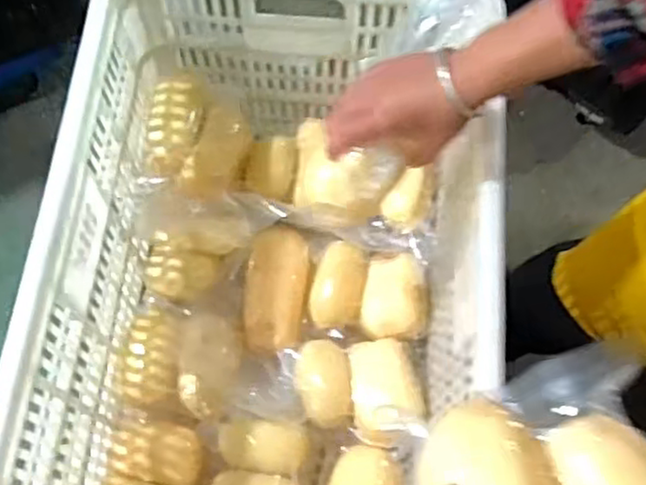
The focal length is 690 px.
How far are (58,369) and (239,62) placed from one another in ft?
1.427

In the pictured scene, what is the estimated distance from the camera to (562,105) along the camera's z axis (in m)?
1.433

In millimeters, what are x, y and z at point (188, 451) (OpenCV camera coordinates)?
(-152, 237, 765)

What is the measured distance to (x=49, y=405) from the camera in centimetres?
63.9

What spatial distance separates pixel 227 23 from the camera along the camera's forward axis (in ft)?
2.630

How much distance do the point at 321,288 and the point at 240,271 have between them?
11.0 cm

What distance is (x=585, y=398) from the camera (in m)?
0.370

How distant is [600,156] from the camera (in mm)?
1470

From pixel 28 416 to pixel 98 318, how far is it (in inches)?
6.99

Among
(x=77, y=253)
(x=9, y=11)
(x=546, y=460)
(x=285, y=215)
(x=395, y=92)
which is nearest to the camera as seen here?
(x=546, y=460)

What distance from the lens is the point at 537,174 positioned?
1437 millimetres

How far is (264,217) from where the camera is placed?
0.856 metres

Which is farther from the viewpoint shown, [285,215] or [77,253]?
[285,215]

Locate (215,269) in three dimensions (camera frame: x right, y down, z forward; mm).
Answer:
(-134, 35, 862)

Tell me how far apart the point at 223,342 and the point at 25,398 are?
283mm

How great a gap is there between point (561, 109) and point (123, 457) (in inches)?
43.16

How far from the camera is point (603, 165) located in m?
1.473

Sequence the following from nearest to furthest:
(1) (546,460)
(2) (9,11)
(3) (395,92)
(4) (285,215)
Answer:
(1) (546,460) → (3) (395,92) → (4) (285,215) → (2) (9,11)

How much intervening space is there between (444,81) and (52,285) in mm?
384

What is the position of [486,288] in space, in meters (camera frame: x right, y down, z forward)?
(0.141, 0.040, 0.610)

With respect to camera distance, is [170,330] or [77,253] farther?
[170,330]

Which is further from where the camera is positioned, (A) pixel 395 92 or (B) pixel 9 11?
(B) pixel 9 11

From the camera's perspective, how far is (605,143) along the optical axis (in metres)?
1.474
